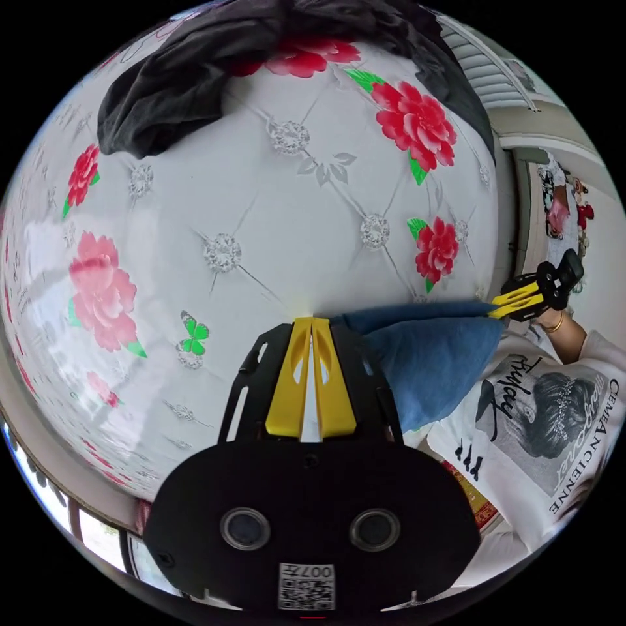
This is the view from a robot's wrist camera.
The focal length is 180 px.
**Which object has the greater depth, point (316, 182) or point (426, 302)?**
Point (426, 302).

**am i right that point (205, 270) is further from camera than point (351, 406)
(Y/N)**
Y

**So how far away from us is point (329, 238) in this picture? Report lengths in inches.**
The depth is 6 inches.

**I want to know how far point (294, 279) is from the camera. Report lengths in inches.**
About 7 inches from the camera.

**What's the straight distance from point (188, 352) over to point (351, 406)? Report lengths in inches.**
It comes to 8 inches.

